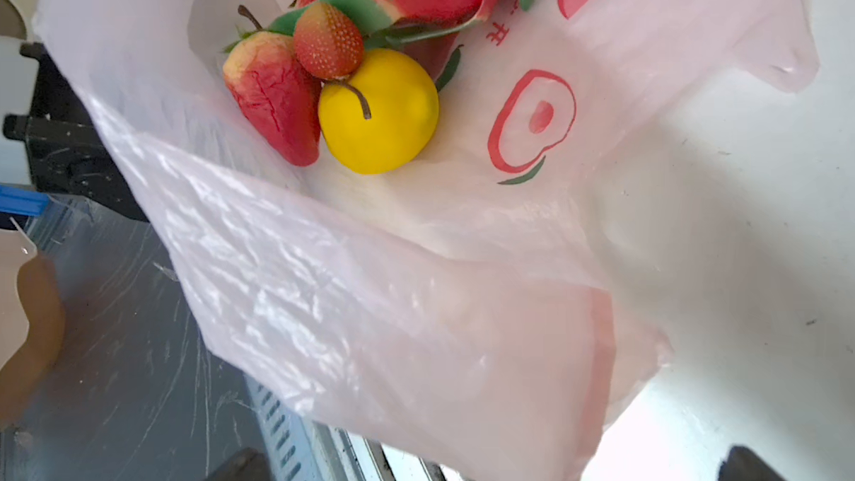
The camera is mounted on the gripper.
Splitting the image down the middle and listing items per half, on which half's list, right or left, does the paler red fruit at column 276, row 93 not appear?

Right.

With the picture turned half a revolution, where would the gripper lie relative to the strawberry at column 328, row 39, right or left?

Left.

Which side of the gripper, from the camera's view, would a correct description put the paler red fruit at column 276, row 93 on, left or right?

Left.

